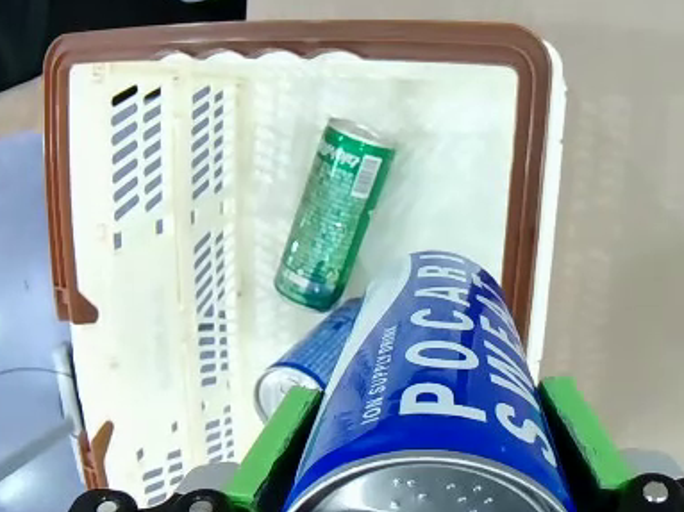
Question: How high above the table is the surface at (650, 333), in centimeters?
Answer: It's 0.0 centimetres up.

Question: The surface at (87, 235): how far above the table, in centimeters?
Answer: It's 18.3 centimetres up.

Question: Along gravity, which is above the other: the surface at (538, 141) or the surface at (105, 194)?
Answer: The surface at (538, 141) is higher.

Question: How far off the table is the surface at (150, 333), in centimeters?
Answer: It's 12.9 centimetres up.

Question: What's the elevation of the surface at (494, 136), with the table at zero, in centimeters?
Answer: It's 0.0 centimetres up.

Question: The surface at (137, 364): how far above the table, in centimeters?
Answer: It's 14.5 centimetres up.

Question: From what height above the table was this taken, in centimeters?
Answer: It's 44.7 centimetres up.

